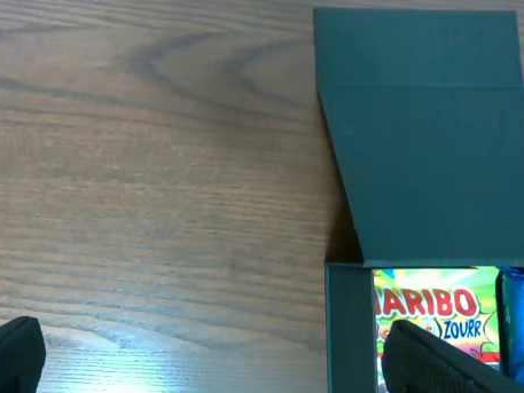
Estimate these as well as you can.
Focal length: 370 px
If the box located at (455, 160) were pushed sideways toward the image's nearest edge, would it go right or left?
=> right
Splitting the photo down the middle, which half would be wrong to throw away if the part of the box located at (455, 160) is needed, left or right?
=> right
